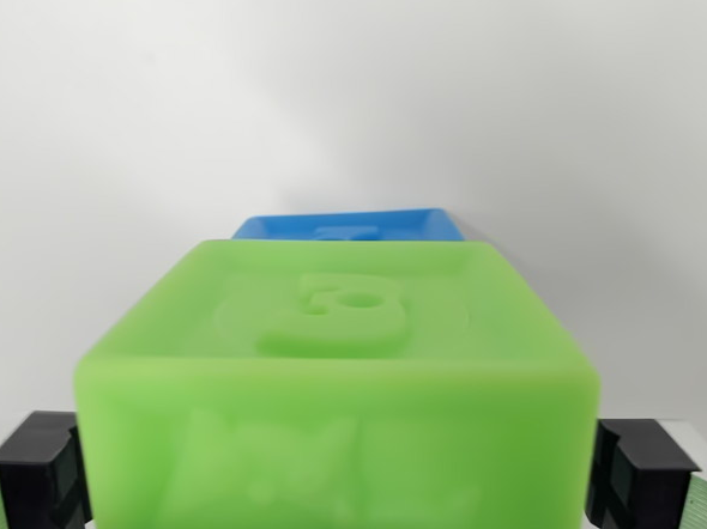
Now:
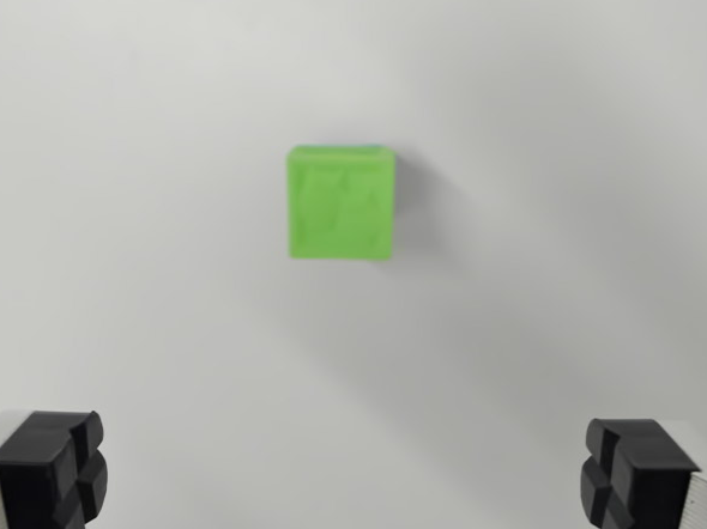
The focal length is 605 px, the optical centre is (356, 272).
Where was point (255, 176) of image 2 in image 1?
[133, 282]
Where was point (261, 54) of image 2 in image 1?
out of view
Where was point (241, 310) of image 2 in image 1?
out of view
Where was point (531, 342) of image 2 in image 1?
out of view
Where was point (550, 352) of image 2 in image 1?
out of view
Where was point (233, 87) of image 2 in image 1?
[62, 64]
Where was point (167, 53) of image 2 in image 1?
out of view
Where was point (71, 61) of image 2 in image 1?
out of view
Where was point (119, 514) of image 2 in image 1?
out of view
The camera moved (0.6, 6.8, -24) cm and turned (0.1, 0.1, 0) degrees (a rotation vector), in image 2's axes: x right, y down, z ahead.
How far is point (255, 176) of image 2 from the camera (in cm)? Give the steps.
In image 1: (133, 282)
Lens distortion: small
Without the rotation = (133, 282) rotated by (-0.1, -0.1, 0) degrees = (132, 283)
Shift in x = 132 - 255 = -123 px
Pixels from centre = 132 - 356 = -224 px
Depth = (focal length · move right - pixels from centre · move ahead) / shift = (605 · 0.6 - (-224) · (-24)) / (-123) = (363 - 5376) / (-123) = -5013 / (-123) = 40.8 cm
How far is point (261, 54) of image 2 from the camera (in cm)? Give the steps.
In image 1: out of view, so can't triangulate
Depth by eye ≈ 38.7 cm
